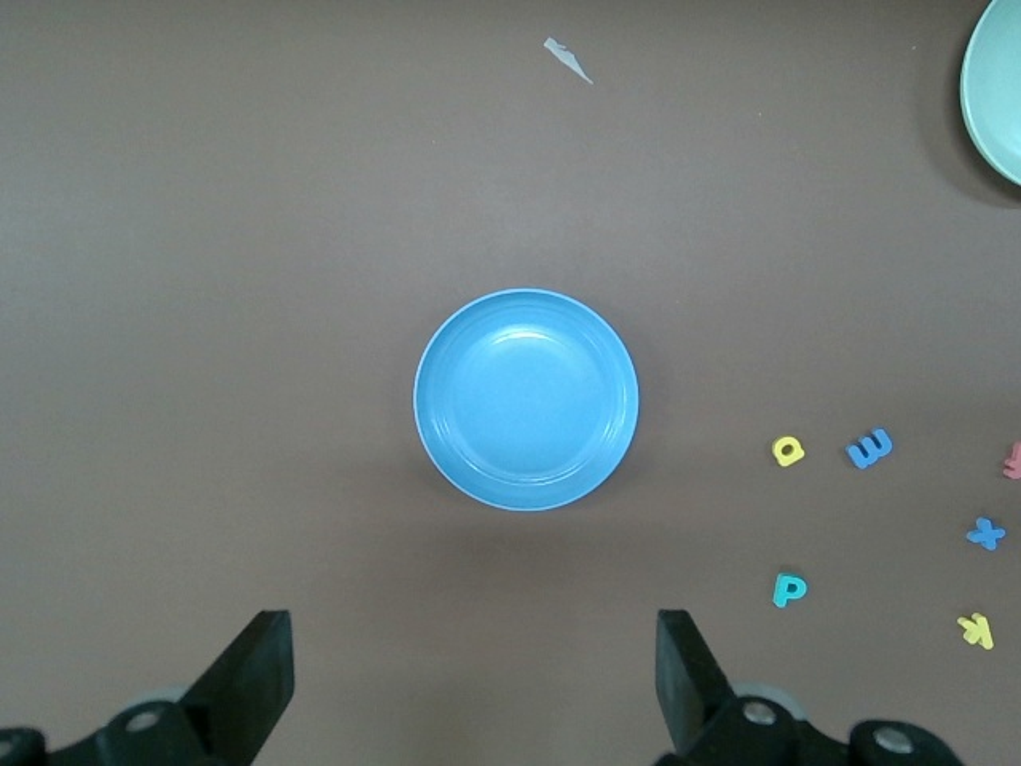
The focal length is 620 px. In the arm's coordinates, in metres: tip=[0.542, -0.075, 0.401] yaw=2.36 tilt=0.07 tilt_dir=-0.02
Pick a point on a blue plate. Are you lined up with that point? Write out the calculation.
Blue plate: at (525, 399)
Where the gripper would land: (527, 397)
Error right in the image ≈ -0.001 m
Error up in the image ≈ -0.001 m
Image right, in the arm's axes = (cos(yaw), sin(yaw)) = (cos(2.36), sin(2.36)) = (-0.710, 0.704)
Image up, in the arm's axes = (-sin(yaw), cos(yaw)) = (-0.704, -0.710)
Move = error right × image right + error up × image up = -0.001 × (-0.710, 0.704) + (-0.001) × (-0.704, -0.710) = (0.001, 0.000) m
New position = tip + move = (0.542, -0.075) + (0.001, 0.000) = (0.543, -0.075) m
Distance to move = √(0.001² + 0.000²) = 0.001 m
Lined up (within 0.02 m)? 0.001 < 0.02, so yes
